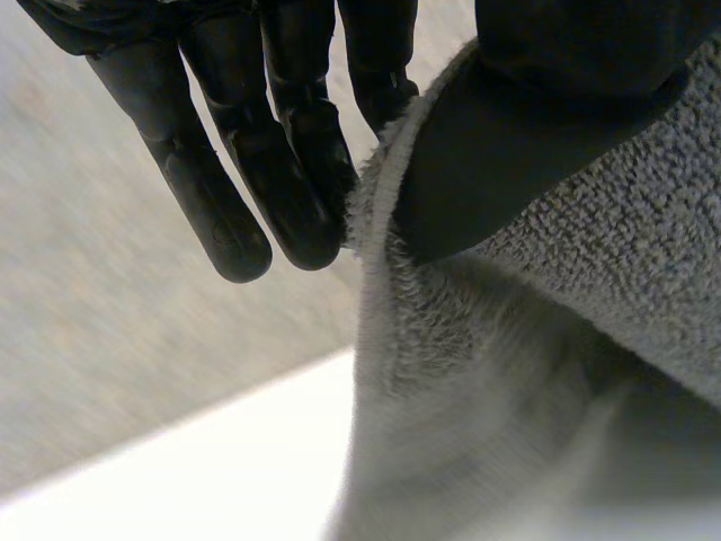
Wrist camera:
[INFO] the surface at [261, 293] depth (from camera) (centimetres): 57.8
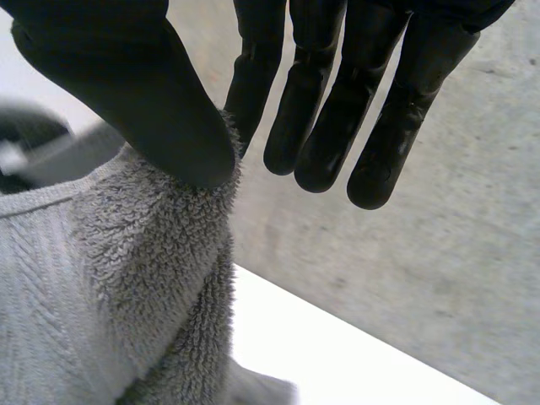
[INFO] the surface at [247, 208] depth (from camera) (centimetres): 80.3
